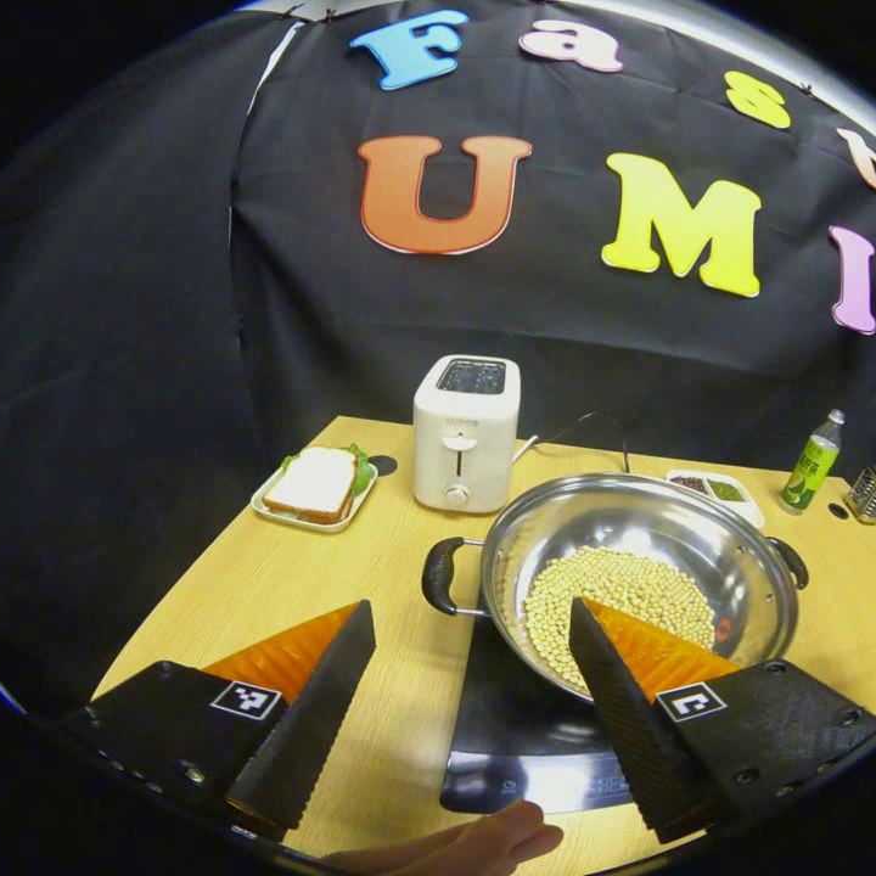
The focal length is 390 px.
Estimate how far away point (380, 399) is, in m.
0.766
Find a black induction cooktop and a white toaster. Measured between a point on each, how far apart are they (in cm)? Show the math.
Black induction cooktop: at (517, 736), depth ≈ 21.4 cm
White toaster: at (466, 432), depth ≈ 43.1 cm
Difference in the image plane ≈ 26.9 cm
Depth difference = 43.1 − 21.4 = 21.7 cm
Total distance = √(difference in the image plane² + depth difference²) = √(26.9² + 21.7²) = 34.6 cm
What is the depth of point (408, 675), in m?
0.278
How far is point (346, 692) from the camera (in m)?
0.098
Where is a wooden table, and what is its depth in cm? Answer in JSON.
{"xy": [254, 596], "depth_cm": 33.7}
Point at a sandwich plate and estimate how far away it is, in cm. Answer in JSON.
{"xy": [313, 486], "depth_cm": 47.8}
